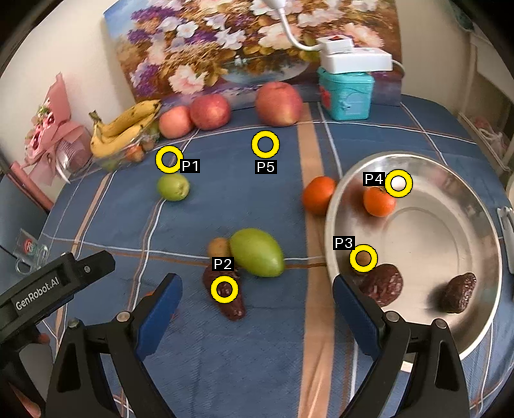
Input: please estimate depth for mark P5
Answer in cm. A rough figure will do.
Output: 26
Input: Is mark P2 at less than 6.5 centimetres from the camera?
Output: No.
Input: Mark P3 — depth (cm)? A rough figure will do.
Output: 14
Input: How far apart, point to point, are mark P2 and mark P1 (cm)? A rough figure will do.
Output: 25
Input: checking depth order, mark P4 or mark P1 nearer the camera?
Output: mark P4
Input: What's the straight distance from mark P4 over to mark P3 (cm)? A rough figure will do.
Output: 12
